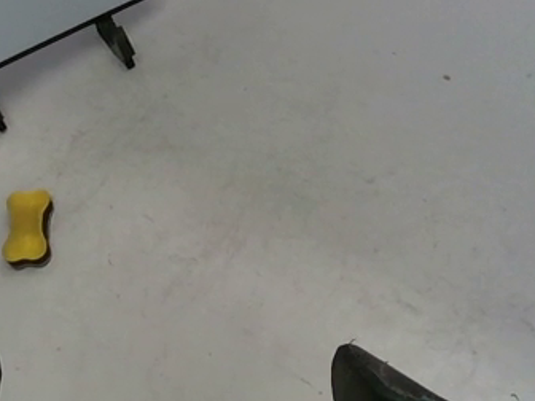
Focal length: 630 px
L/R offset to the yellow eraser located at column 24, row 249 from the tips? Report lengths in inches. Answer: 5.5 in left
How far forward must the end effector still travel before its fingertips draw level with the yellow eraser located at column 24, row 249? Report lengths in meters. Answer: 0.285 m
